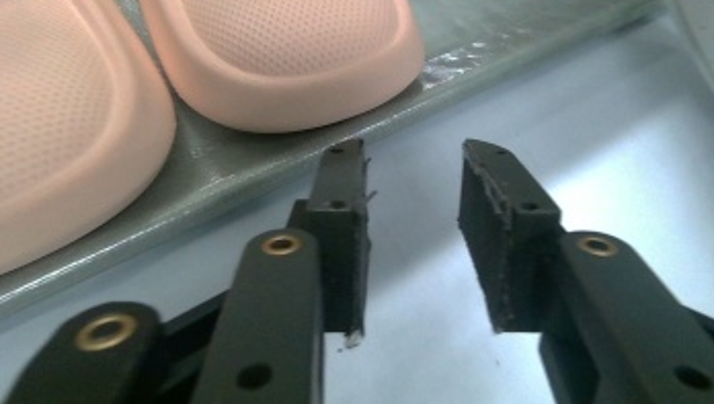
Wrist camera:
> Give me the depth of point x=312, y=351.
A: 10.5 cm
B: 19.9 cm
C: 2.9 cm
D: 5.6 cm
D
> Compute the depth of point x=425, y=117 in camera coordinates.
A: 16.5 cm
B: 7.5 cm
C: 36.2 cm
D: 79.5 cm
A
> Point x=481, y=199 nearer to the lens than point x=522, y=89?
A: No
B: Yes
B
> Camera-to-point x=464, y=380 range?
A: 12.2 cm
B: 7.5 cm
C: 4.7 cm
A
> In this picture, how far from the camera is point x=540, y=197?
A: 34.3 cm
B: 21.2 cm
C: 8.1 cm
D: 13.1 cm
C
> Give me the direct distance from point x=522, y=89 to point x=312, y=351.
A: 38.8 cm
B: 15.3 cm
C: 24.4 cm
B
> i need the depth for point x=351, y=212
A: 12.3 cm
B: 29.9 cm
C: 19.2 cm
D: 7.9 cm
D
> How far is point x=481, y=199 away from point x=351, y=212?
3.1 cm
